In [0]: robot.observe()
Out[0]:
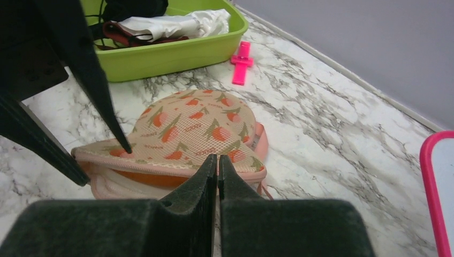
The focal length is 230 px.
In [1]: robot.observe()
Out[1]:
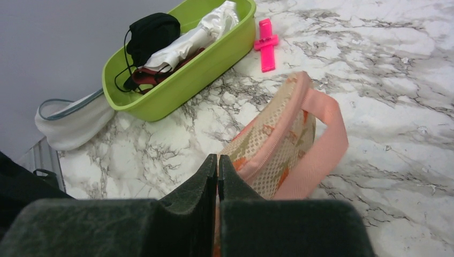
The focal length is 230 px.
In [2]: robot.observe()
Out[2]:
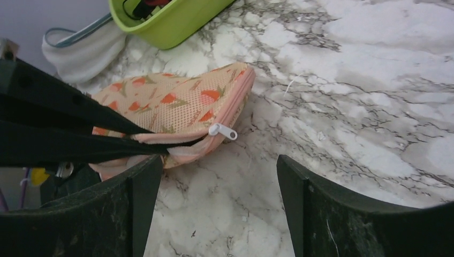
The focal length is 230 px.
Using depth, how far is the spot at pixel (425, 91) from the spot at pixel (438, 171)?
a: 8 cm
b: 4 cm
a: 8 cm
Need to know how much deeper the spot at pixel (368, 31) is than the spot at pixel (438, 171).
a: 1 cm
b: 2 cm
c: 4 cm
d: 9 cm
d: 9 cm
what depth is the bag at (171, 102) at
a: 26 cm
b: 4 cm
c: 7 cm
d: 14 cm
a: 26 cm
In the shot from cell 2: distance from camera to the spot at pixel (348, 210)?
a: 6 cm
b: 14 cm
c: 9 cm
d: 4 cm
a: 6 cm
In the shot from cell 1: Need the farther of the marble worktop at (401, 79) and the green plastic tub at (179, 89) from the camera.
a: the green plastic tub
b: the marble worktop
a: the green plastic tub
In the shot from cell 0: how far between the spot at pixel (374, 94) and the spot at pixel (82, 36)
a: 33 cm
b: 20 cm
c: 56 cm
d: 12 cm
c: 56 cm
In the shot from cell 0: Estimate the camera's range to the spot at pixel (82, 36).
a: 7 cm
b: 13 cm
b: 13 cm
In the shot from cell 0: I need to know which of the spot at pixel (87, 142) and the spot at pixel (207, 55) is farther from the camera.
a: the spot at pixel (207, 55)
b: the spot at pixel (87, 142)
a: the spot at pixel (207, 55)
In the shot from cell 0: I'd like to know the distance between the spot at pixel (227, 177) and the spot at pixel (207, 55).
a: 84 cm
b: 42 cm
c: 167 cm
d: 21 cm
b: 42 cm
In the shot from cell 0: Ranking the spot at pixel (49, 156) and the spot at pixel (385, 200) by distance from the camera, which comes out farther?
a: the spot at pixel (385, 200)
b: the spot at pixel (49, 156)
a: the spot at pixel (385, 200)
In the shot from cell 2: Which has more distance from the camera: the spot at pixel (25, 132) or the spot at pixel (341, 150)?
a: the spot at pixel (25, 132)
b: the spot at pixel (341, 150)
b: the spot at pixel (341, 150)
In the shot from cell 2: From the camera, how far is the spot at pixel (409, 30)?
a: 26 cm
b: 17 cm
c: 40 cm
a: 26 cm
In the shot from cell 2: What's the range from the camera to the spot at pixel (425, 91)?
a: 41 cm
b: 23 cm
b: 23 cm
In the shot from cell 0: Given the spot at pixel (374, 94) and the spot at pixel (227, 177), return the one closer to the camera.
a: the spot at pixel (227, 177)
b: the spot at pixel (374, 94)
a: the spot at pixel (227, 177)
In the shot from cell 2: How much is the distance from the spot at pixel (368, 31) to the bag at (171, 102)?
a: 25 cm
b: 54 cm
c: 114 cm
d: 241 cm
a: 25 cm
